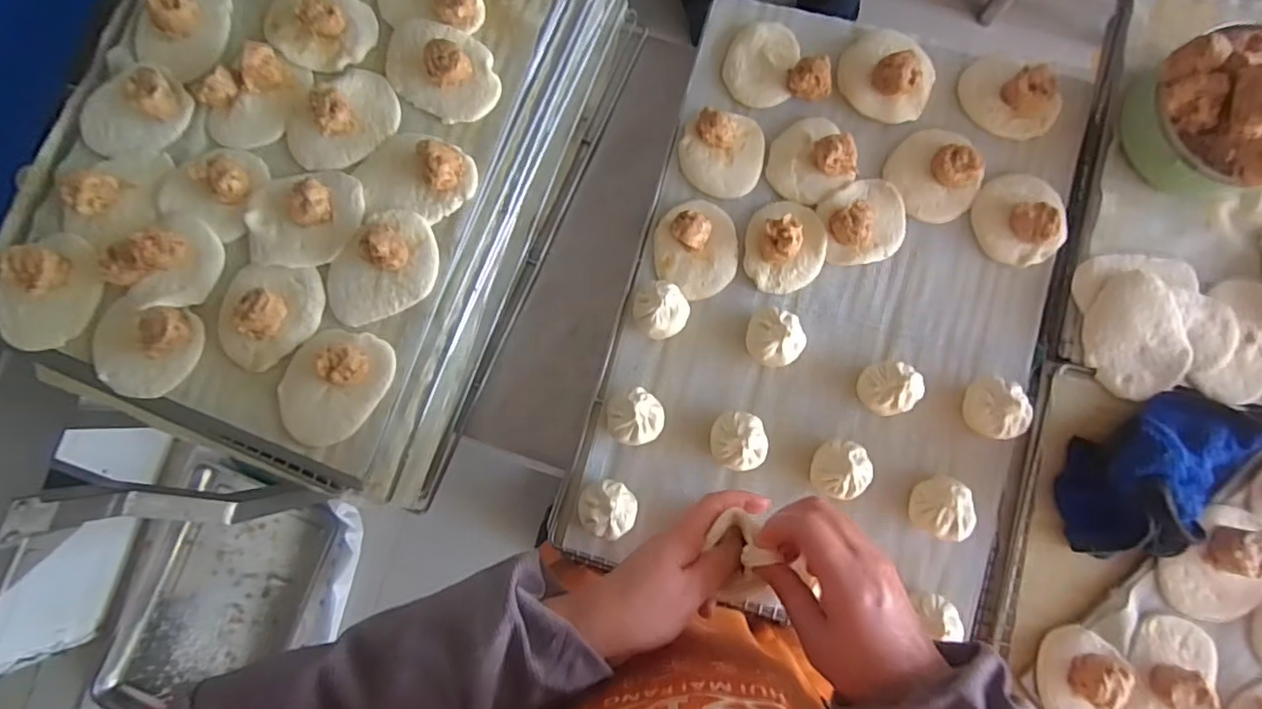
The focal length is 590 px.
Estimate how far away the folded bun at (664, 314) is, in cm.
56.6
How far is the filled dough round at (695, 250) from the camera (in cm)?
57.3
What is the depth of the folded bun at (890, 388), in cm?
55.1
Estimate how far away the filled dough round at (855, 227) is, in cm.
57.5
